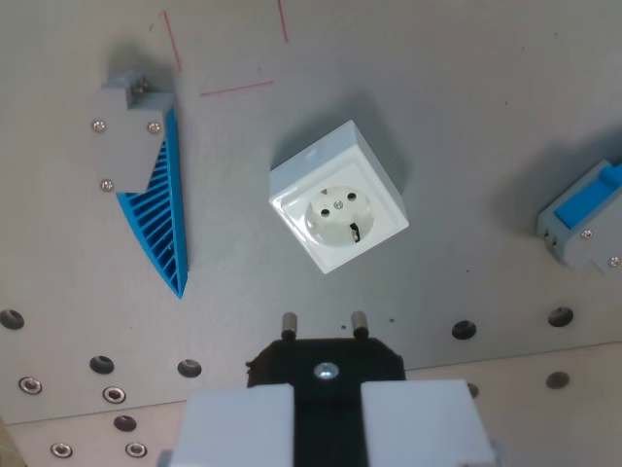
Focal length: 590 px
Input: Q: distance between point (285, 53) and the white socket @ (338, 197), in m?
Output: approx. 0.088m
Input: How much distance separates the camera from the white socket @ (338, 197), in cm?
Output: approx. 35.1cm
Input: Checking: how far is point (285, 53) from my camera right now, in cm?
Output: approx. 34.3cm
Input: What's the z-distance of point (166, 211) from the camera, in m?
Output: approx. 0.362m
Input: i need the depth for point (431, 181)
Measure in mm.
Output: approx. 383mm
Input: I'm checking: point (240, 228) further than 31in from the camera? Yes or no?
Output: no
